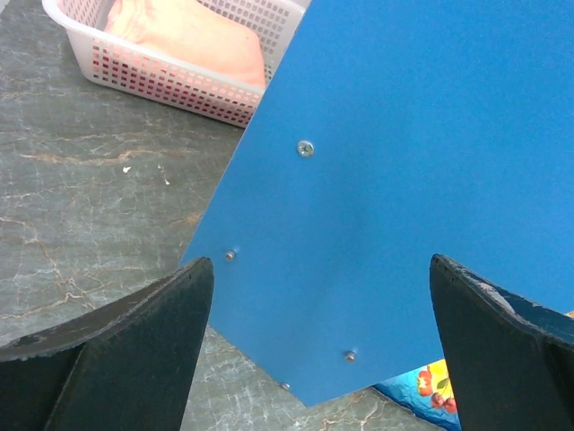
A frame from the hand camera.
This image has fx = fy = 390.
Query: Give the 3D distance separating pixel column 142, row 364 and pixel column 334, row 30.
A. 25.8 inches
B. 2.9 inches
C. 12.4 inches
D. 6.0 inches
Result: D
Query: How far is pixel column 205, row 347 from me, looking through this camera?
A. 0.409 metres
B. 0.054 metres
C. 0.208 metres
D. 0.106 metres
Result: A
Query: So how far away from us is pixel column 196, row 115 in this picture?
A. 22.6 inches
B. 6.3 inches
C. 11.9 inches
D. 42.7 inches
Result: A
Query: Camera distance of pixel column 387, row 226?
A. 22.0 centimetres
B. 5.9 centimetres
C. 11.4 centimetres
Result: A
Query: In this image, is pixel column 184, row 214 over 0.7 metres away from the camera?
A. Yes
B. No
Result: B
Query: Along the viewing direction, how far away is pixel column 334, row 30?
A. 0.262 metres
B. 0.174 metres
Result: B
